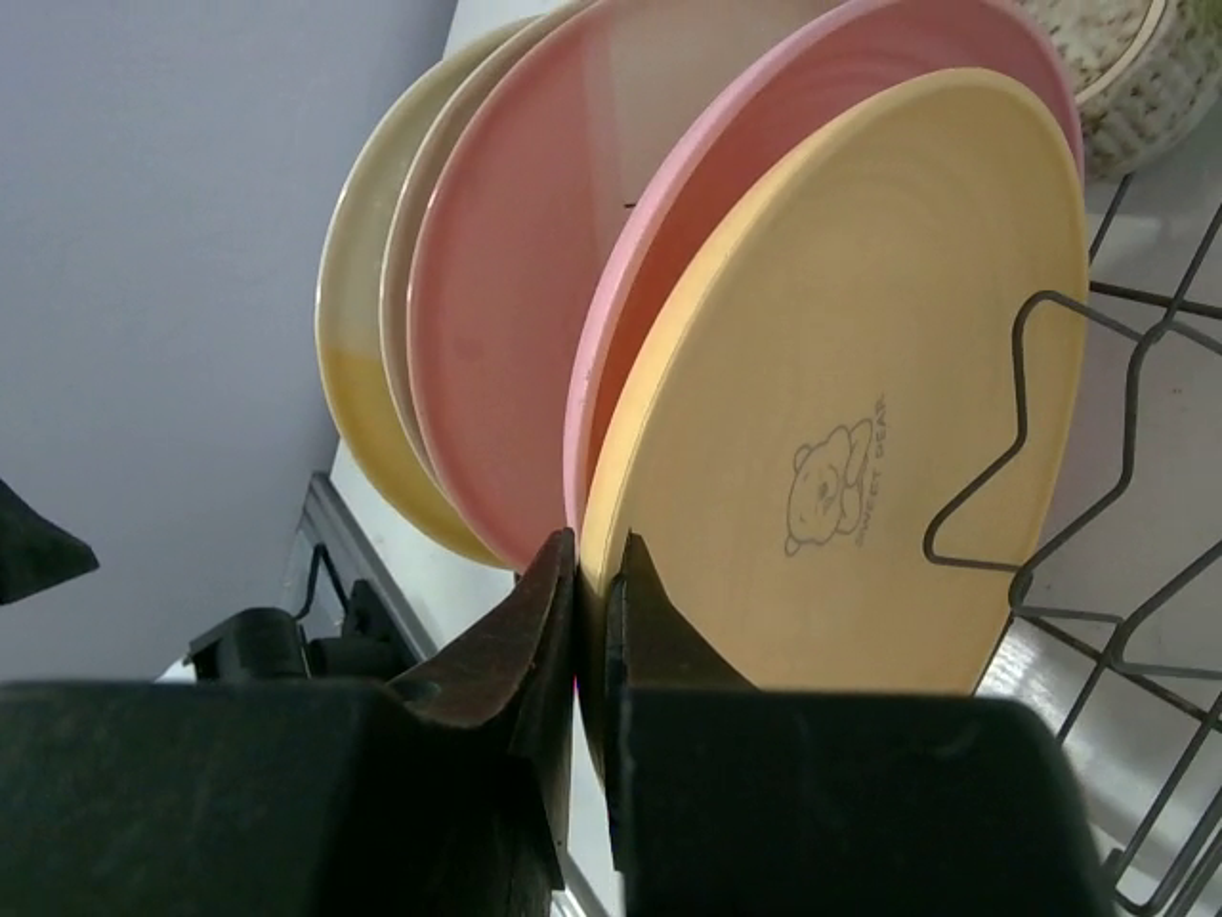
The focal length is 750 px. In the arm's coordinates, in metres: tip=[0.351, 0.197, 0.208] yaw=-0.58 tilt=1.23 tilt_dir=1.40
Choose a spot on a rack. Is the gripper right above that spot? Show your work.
Rack: at (1051, 616)
Going straight down, the gripper lands at: (740, 553)
Offset right in the picture ≈ 0.014 m
Offset up in the picture ≈ -0.018 m
Picture right, in the arm's axes = (cos(yaw), sin(yaw)) = (cos(-0.58), sin(-0.58)) = (0.836, -0.548)
Picture up, in the arm's axes = (-sin(yaw), cos(yaw)) = (0.548, 0.836)
Move = offset right × picture right + offset up × picture up = 0.014 × (0.836, -0.548) + (-0.018) × (0.548, 0.836) = (0.002, -0.023) m
New position = tip + move = (0.351, 0.197) + (0.002, -0.023) = (0.353, 0.174) m
Distance to move = √(0.002² + (-0.023)²) = 0.023 m
Lined up (within 0.02 m)? 0.023 ≥ 0.02, so no
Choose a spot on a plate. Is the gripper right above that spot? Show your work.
Plate: at (867, 46)
Going straight down, the gripper lands at: (740, 553)
Offset right in the picture ≈ 0.045 m
Offset up in the picture ≈ 0.104 m
Picture right, in the arm's axes = (cos(yaw), sin(yaw)) = (cos(-0.58), sin(-0.58)) = (0.836, -0.548)
Picture up, in the arm's axes = (-sin(yaw), cos(yaw)) = (0.548, 0.836)
Move = offset right × picture right + offset up × picture up = 0.045 × (0.836, -0.548) + 0.104 × (0.548, 0.836) = (0.095, 0.062) m
New position = tip + move = (0.351, 0.197) + (0.095, 0.062) = (0.446, 0.259) m
Distance to move = √(0.095² + 0.062²) = 0.113 m
Lined up (within 0.02 m)? 0.113 ≥ 0.02, so no
